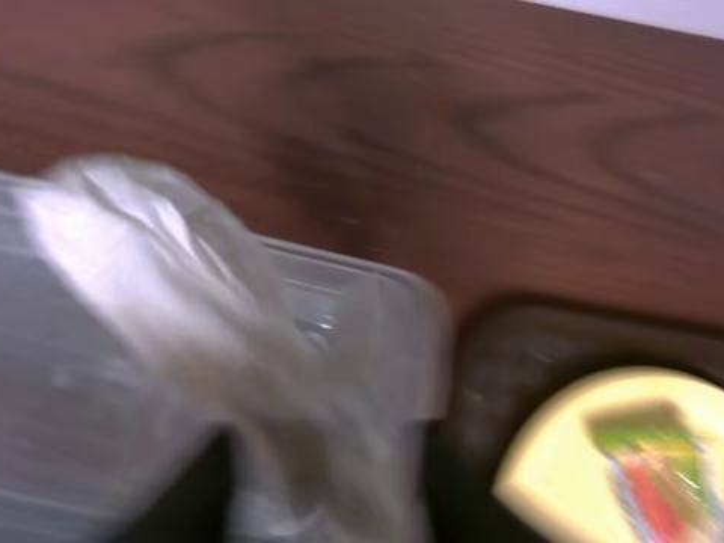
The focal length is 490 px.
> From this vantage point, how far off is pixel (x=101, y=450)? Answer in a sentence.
In camera coordinates, pixel (x=101, y=450) has a depth of 22.8 centimeters.
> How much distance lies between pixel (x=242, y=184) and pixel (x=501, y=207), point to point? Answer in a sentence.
Pixel (x=501, y=207) lies at a distance from pixel (x=242, y=184) of about 15.4 centimeters.
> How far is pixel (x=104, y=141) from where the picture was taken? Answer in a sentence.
Pixel (x=104, y=141) appears at a camera distance of 27.0 centimeters.
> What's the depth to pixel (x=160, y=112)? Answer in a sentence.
Pixel (x=160, y=112) sits 28.0 centimeters from the camera.
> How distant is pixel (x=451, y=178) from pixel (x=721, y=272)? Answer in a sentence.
distance from pixel (x=721, y=272) to pixel (x=451, y=178) is roughly 17.5 centimeters
